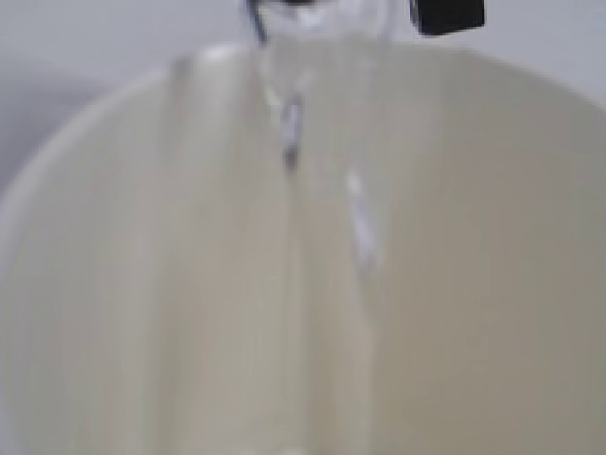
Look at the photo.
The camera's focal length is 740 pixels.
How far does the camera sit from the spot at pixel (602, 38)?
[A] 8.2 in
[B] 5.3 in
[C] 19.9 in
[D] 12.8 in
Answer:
[C] 19.9 in
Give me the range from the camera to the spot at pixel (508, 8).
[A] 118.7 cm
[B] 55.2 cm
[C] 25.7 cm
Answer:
[B] 55.2 cm
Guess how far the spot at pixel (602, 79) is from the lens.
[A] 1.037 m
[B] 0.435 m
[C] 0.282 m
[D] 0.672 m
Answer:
[B] 0.435 m
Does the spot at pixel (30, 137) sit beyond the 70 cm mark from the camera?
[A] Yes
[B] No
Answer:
[B] No
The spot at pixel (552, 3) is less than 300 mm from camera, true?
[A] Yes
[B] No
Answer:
[B] No
